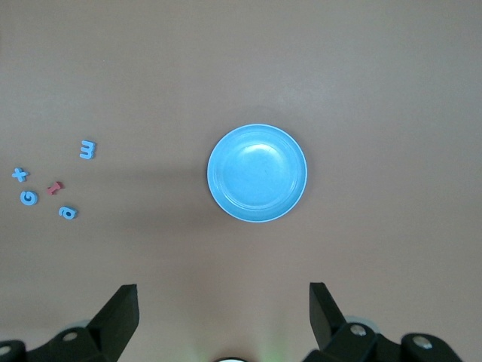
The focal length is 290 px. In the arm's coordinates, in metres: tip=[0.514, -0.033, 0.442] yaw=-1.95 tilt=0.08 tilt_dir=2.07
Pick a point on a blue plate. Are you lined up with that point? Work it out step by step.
Blue plate: at (257, 165)
Where the gripper would land: (246, 172)
Gap right in the picture ≈ 0.022 m
Gap up in the picture ≈ 0.014 m
Picture right, in the arm's axes = (cos(yaw), sin(yaw)) = (cos(-1.95), sin(-1.95)) = (-0.370, -0.929)
Picture up, in the arm's axes = (-sin(yaw), cos(yaw)) = (0.929, -0.370)
Move = gap right × picture right + gap up × picture up = 0.022 × (-0.370, -0.929) + 0.014 × (0.929, -0.370) = (0.005, -0.026) m
Goal = tip + move = (0.514, -0.033) + (0.005, -0.026) = (0.519, -0.059) m
Distance to move = √(0.005² + (-0.026)²) = 0.026 m
Lined up (within 0.02 m)? 0.026 ≥ 0.02, so no
